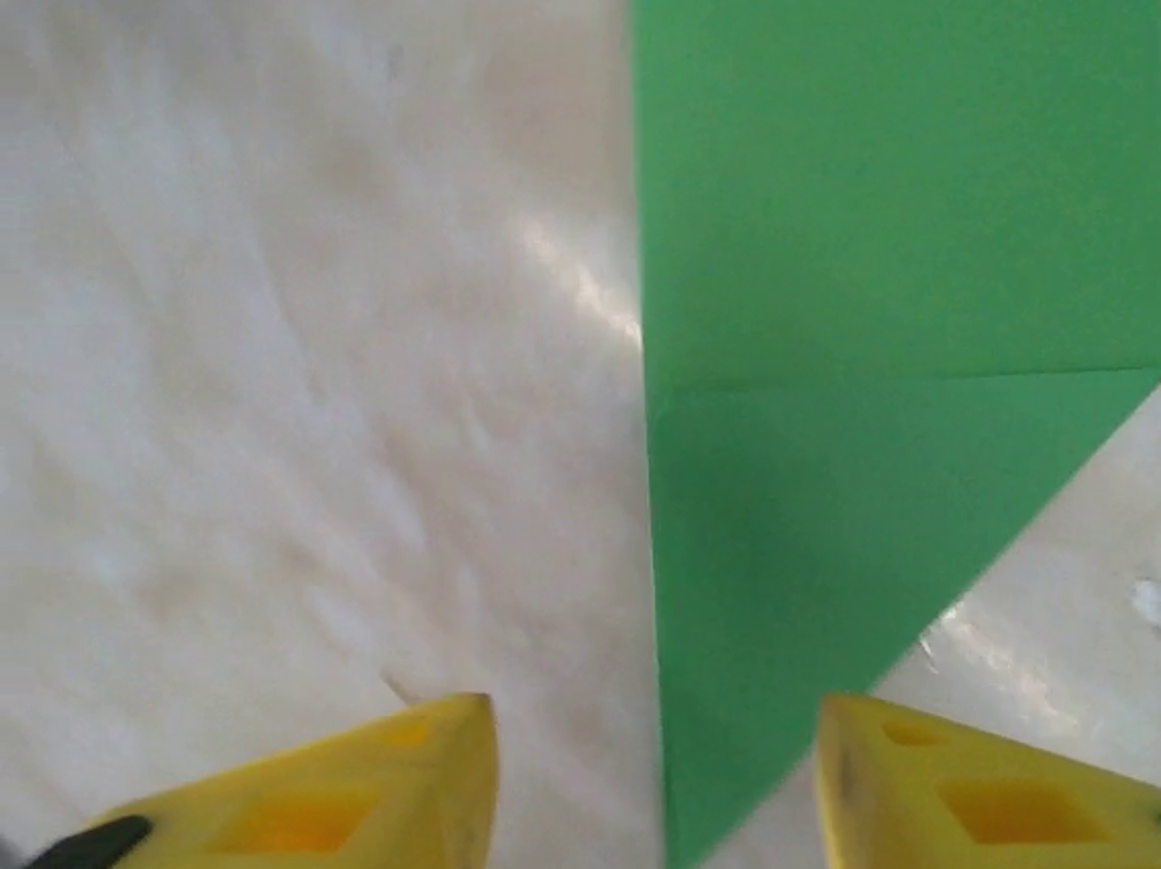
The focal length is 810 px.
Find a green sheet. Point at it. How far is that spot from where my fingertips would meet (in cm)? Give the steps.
Where the fingertips would meet: pixel (658, 734), depth ≈ 9.3 cm
Green sheet: pixel (904, 198), depth ≈ 15.0 cm
Forward = object depth − fingertip depth = 15.0 − 9.3 = 5.7 cm
Right of the fingertips ≈ 4.6 cm
Down from the fingertips ≈ -7.9 cm
Total distance = √(forward² + right² + down²) = √(5.7² + 4.6² + (-7.9)²) = 10.8 cm
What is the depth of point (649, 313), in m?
0.155
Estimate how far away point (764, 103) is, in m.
0.152
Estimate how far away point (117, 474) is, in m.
0.165
